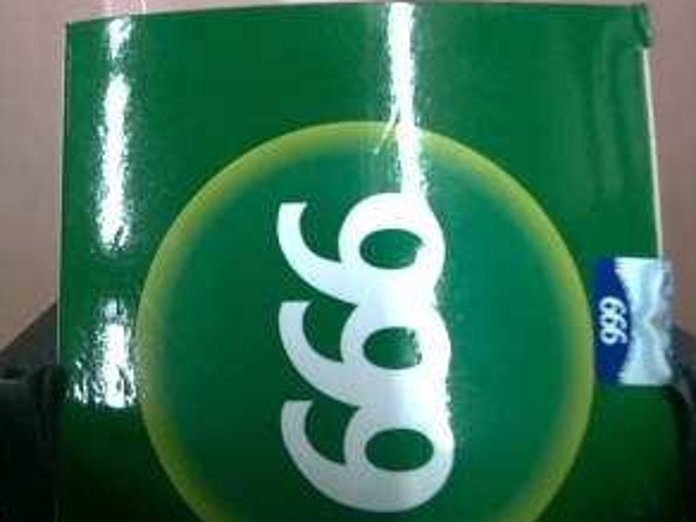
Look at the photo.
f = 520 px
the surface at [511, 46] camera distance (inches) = 2.7
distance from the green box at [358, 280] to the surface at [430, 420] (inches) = 0.8
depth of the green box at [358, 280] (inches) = 2.6
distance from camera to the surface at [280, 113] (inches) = 2.6
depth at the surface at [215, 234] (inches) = 2.5
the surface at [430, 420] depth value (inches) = 2.6
